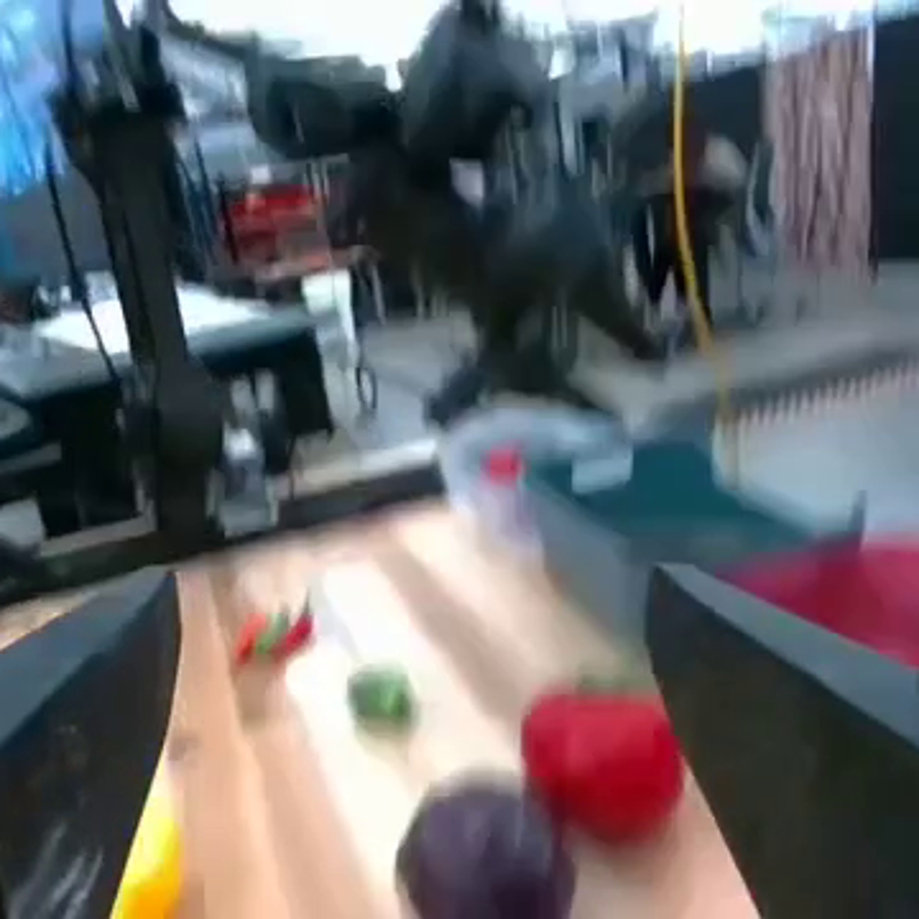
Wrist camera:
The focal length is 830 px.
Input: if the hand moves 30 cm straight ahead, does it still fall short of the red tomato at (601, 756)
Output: No
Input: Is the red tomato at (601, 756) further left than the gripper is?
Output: No
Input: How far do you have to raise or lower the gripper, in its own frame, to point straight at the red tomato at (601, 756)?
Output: Down: 16.8 cm
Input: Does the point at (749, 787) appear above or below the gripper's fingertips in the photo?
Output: Below
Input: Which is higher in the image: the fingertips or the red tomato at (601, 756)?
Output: The fingertips
